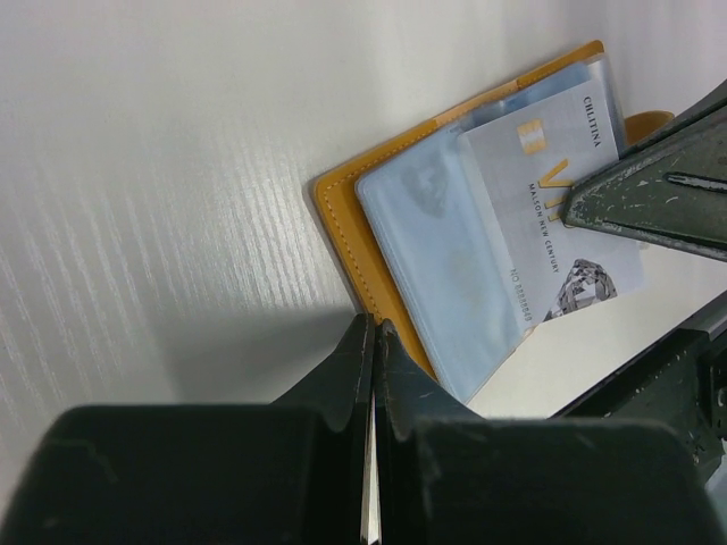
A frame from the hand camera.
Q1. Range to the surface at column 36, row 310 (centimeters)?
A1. around 10.1 cm

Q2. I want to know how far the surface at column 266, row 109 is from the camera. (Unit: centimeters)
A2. around 12.7 cm

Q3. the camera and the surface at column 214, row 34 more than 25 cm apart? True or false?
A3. false

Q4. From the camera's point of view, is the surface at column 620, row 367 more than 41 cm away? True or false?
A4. false

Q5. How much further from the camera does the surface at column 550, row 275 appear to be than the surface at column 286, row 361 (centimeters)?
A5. around 3.6 cm

